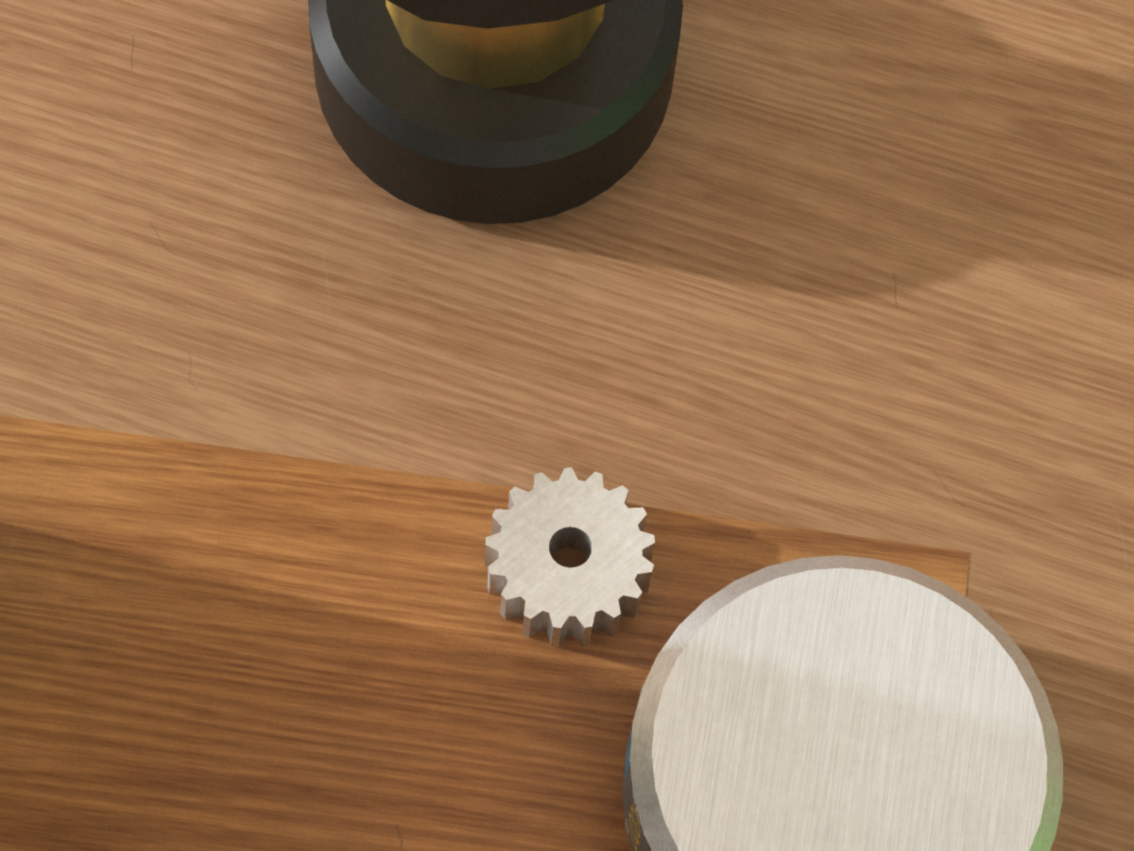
Give me the range from the camera to the gear at (x=578, y=529). Tell me briefly.
=> About 554 millimetres from the camera.
Give me the range from the camera to the surface at (x=914, y=316). Tell me briefly.
=> About 590 millimetres from the camera.
Give me the range from the camera to the surface at (x=925, y=664). Tell me briefly.
=> About 523 millimetres from the camera.
Give me the range from the camera to the surface at (x=41, y=376). Tell me briefly.
=> About 577 millimetres from the camera.
Give me the range from the camera to the surface at (x=905, y=220). Tell me briefly.
=> About 599 millimetres from the camera.
